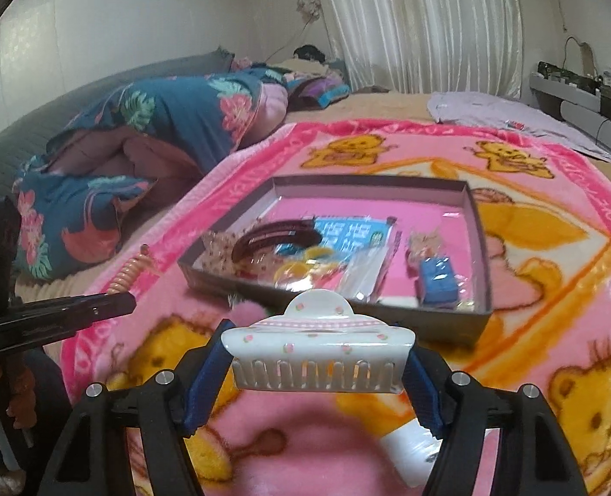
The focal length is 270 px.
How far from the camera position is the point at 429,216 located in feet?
1.001

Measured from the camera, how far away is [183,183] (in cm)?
62.2

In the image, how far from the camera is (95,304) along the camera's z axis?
14.7 centimetres

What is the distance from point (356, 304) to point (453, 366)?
0.088 m

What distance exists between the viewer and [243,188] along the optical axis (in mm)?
507

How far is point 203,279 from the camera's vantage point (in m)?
0.253

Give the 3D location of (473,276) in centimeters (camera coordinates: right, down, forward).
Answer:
(15.7, 2.5, 21.1)

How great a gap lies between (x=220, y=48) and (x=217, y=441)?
7.972 ft

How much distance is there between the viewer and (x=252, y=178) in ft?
1.767

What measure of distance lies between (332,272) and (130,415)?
21.7 centimetres

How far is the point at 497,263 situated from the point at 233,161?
1.848ft

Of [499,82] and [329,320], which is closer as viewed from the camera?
[329,320]

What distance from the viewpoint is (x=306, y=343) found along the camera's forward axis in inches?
3.69

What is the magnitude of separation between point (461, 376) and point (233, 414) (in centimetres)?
15.6

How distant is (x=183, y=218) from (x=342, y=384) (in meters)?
0.461

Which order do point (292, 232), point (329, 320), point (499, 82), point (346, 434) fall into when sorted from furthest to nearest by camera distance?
1. point (499, 82)
2. point (292, 232)
3. point (346, 434)
4. point (329, 320)

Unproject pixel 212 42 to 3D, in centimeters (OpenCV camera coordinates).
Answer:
(-80.7, -177.9, 166.4)

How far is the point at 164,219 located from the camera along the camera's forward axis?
0.463 meters

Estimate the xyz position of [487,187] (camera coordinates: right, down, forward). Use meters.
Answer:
(0.289, -0.100, 0.342)

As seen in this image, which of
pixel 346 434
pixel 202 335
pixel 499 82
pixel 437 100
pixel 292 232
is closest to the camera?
pixel 346 434

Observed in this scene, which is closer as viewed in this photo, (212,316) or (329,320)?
(329,320)

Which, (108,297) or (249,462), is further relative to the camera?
(108,297)

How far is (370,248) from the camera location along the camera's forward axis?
277 millimetres
